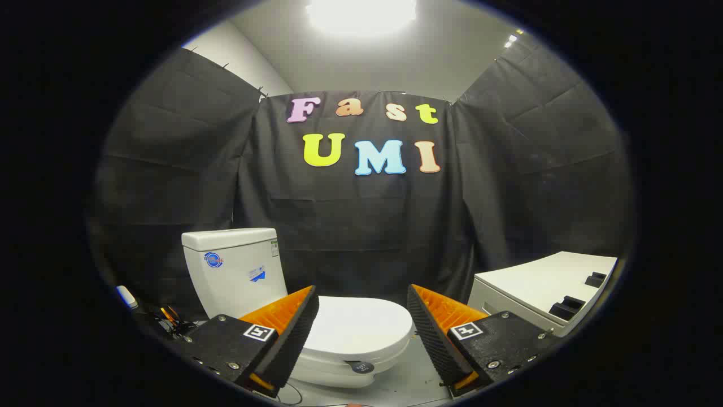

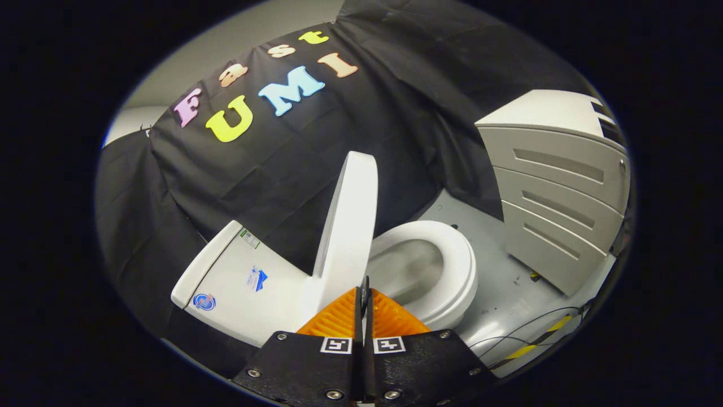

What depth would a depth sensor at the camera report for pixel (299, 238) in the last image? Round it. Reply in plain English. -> It's roughly 100 centimeters from the lens.
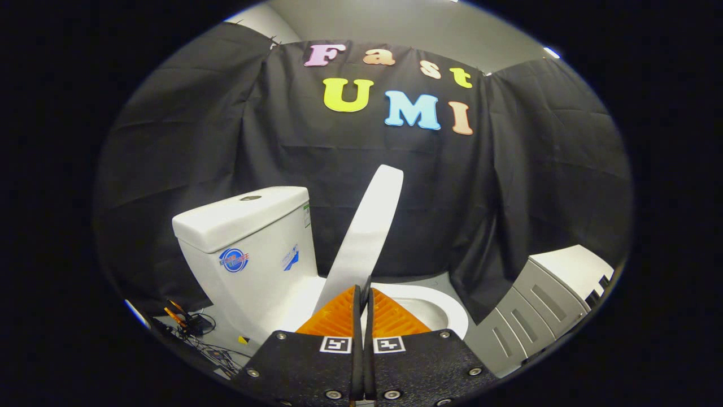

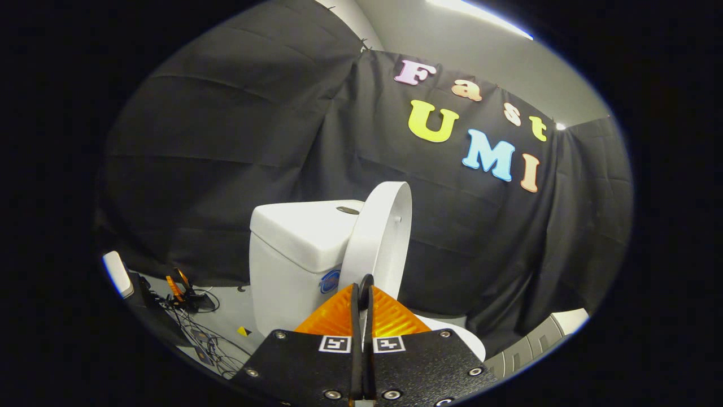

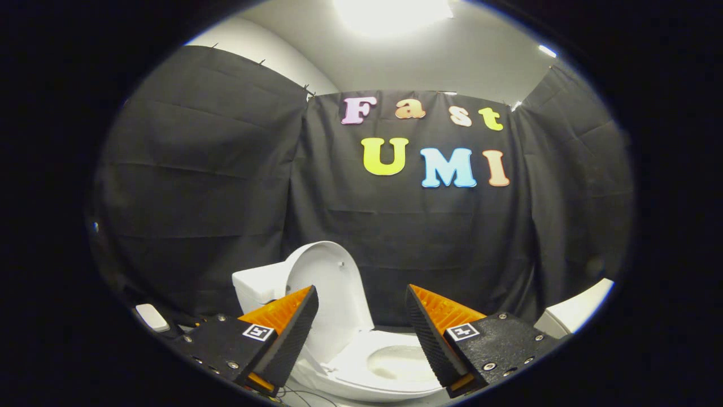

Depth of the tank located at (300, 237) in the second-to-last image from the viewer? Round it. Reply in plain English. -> I'd say 18 centimeters.
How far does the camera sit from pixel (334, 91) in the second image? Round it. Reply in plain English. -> Roughly 85 centimeters from the viewpoint.
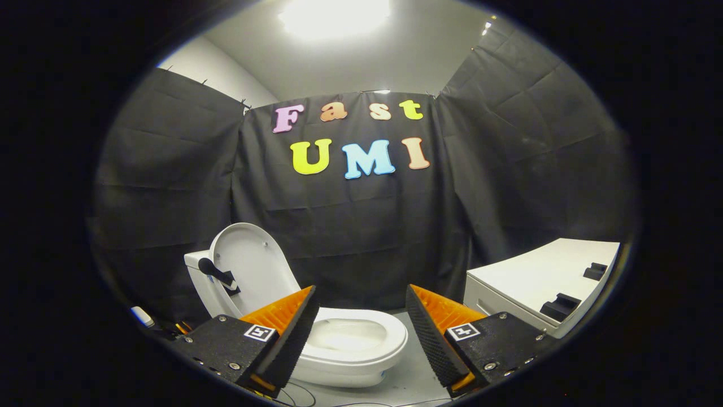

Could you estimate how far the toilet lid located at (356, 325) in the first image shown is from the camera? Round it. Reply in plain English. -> Depth: 38 centimeters.
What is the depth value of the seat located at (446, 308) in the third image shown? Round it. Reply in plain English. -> Depth: 36 centimeters.
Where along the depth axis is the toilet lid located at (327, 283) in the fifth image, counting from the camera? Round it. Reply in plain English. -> Approximately 45 centimeters.
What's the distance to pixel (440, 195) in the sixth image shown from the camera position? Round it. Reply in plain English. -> That's 123 centimeters.
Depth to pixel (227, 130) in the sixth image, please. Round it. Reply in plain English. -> 104 centimeters or so.
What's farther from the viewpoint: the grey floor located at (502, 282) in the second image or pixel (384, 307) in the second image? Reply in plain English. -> The grey floor located at (502, 282) in the second image is the farther one.
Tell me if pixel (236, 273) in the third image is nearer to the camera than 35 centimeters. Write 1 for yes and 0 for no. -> 1
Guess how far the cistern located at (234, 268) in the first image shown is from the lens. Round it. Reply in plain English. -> 38 centimeters or so.
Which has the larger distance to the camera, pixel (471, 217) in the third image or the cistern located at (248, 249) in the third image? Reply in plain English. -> That would be pixel (471, 217) in the third image.
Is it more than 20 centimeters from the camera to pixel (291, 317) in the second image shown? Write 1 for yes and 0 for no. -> 1
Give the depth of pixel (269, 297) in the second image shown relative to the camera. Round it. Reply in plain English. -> 36 centimeters or so.
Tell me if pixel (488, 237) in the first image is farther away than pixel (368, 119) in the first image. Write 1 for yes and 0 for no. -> 0
